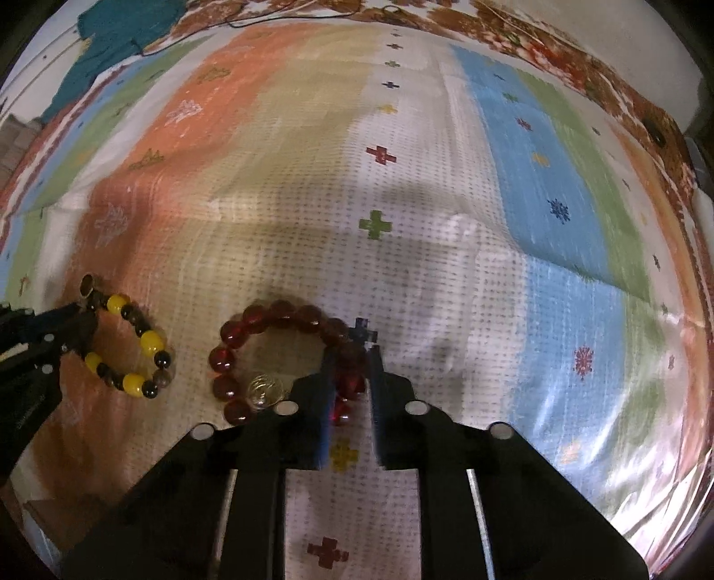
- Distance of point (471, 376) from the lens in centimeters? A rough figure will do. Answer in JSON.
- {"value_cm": 12}
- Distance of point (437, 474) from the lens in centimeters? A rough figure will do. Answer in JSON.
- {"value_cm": 5}
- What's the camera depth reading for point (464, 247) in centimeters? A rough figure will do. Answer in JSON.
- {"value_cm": 13}
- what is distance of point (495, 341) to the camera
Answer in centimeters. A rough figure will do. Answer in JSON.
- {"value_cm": 12}
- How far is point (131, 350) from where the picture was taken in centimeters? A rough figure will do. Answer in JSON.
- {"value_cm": 11}
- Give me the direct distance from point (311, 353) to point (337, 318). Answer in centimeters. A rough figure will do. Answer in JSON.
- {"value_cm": 2}
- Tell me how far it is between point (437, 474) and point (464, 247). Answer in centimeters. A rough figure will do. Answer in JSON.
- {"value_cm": 11}
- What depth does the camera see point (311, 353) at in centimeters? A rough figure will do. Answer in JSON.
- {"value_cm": 12}
